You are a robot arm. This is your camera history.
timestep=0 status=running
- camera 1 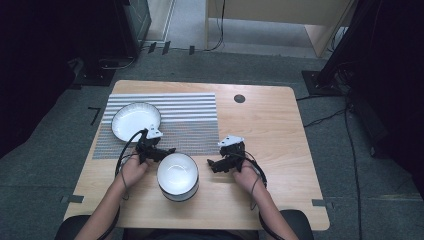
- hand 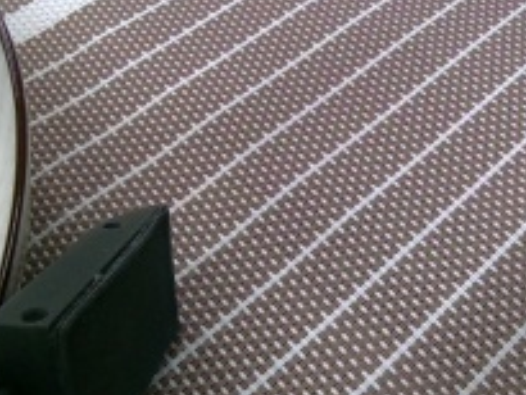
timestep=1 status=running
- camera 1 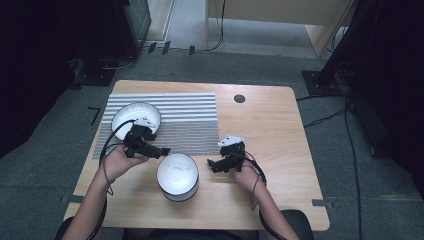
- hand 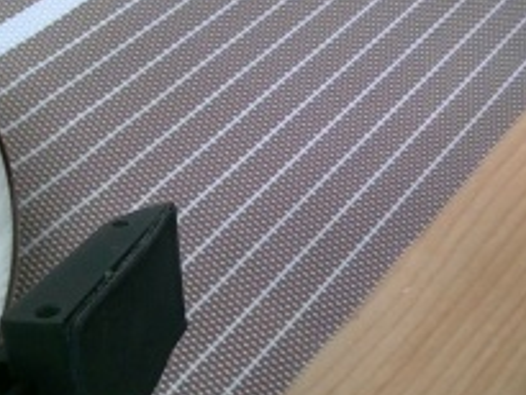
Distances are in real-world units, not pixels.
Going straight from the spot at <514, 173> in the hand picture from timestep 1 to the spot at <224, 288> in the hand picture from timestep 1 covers twelve centimetres.
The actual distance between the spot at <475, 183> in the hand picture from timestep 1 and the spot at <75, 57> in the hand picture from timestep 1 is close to fifteen centimetres.
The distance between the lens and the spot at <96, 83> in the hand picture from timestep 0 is thirteen centimetres.
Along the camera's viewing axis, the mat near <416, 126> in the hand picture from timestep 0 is twelve centimetres out.
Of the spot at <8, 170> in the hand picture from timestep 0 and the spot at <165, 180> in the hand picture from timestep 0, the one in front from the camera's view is the spot at <8, 170> in the hand picture from timestep 0.
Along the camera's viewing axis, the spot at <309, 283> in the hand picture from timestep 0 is eleven centimetres out.
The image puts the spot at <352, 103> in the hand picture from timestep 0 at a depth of twelve centimetres.
